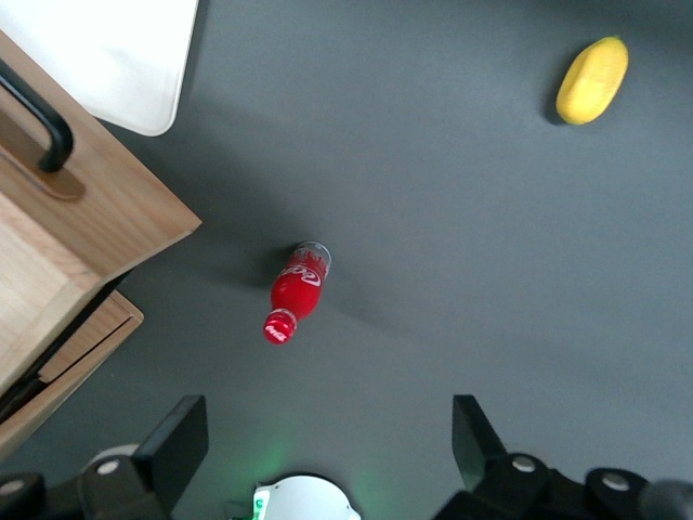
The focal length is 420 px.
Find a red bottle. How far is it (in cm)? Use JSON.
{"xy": [297, 289], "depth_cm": 44.1}
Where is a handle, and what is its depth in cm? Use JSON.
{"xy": [54, 159], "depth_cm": 25.5}
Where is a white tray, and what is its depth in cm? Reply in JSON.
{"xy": [116, 53], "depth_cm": 48.4}
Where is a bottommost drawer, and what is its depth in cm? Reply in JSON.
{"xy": [116, 316], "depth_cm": 57.2}
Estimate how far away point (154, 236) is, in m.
0.309
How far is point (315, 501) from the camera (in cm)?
66.7
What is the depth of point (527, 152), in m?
0.499
